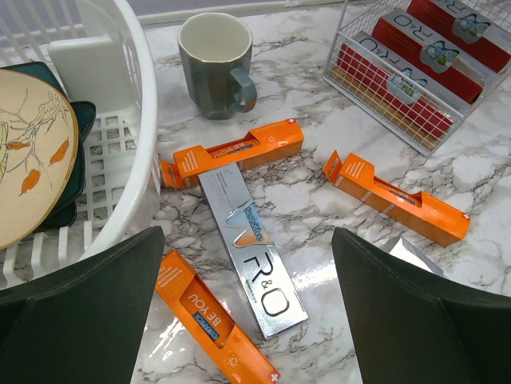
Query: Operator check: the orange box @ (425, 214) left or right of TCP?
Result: right
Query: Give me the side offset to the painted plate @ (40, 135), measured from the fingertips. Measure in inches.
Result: left by 8.6 inches
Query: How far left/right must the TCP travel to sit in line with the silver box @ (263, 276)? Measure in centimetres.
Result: right by 1.3 centimetres
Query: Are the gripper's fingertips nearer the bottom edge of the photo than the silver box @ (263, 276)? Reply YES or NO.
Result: NO
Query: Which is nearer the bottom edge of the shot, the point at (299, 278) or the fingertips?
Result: the point at (299, 278)
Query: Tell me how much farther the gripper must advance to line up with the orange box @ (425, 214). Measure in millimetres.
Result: ~133 millimetres
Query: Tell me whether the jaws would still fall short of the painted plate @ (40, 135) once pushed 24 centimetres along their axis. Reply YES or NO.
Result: NO
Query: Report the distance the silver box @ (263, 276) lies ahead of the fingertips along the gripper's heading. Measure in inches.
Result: ~2.2 inches
